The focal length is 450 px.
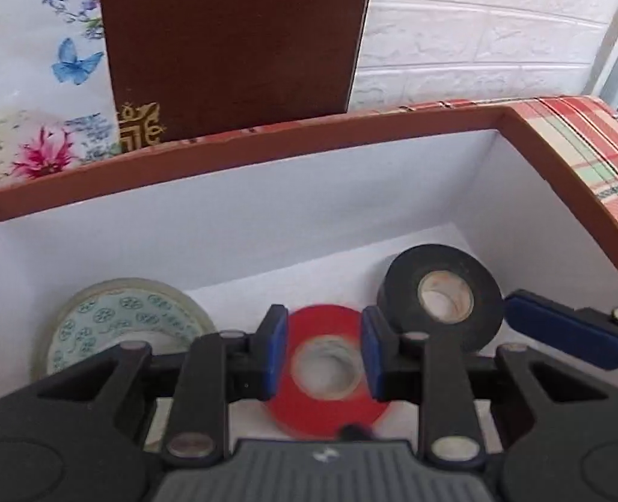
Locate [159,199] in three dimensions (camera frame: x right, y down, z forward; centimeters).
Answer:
(-6.6, -2.2, 18.8)

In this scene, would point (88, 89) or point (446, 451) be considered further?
point (88, 89)

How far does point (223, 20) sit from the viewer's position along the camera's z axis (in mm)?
283

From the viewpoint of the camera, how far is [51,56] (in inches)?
9.54

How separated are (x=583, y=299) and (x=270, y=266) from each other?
181mm

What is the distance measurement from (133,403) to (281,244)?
0.173 metres

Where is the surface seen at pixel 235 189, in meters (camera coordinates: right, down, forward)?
(-0.034, -0.028, 0.202)

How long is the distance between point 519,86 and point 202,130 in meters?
0.423

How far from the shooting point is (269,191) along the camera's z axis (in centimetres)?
21.3

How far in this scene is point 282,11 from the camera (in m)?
0.296

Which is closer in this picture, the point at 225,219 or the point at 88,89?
the point at 225,219

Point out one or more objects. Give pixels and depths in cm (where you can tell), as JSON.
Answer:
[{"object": "red tape roll", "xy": [327, 410], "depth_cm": 21.0}, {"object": "black tape roll", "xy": [441, 299], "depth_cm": 25.4}, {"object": "open brown box", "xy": [237, 162], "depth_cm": 19.2}, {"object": "clear patterned tape roll", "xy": [124, 324]}]

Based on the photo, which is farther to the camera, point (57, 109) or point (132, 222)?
point (57, 109)

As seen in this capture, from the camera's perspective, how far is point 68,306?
7.38 inches

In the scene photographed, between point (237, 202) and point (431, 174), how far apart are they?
11.6 centimetres

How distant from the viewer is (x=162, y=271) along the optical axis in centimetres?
22.1

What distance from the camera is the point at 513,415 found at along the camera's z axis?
0.078 meters

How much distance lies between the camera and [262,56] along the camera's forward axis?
31.9cm
